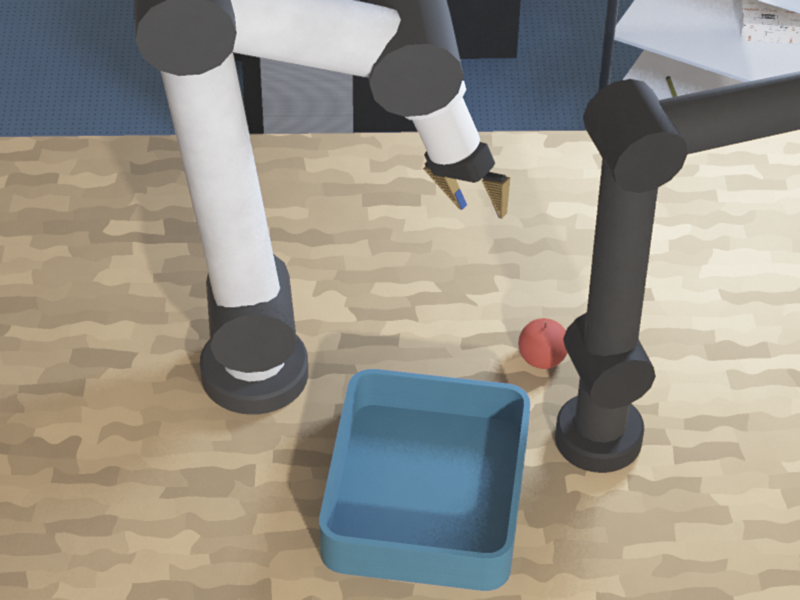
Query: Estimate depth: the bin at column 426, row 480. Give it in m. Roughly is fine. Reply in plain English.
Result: 2.4 meters from the camera.
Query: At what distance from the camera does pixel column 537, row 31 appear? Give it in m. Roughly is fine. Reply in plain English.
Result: Roughly 4.2 meters.
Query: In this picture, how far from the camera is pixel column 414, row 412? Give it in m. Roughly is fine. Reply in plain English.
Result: 2.5 meters or so.
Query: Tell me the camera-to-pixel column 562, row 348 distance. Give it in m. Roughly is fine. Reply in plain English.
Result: Approximately 2.5 meters.
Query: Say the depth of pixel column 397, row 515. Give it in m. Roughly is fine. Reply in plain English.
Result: Pixel column 397, row 515 sits about 2.4 meters away.
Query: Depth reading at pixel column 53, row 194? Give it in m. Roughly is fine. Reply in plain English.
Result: It's 2.7 meters away.
